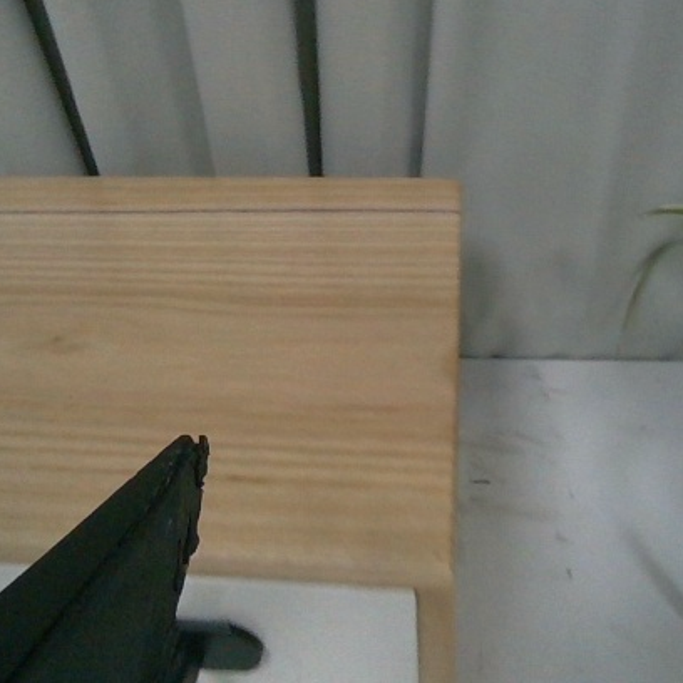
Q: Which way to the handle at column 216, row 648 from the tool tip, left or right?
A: Left.
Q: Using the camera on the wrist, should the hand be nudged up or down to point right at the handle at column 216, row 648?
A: That's a move down.
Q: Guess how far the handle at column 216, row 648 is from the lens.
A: Roughly 0.219 metres from the viewpoint.
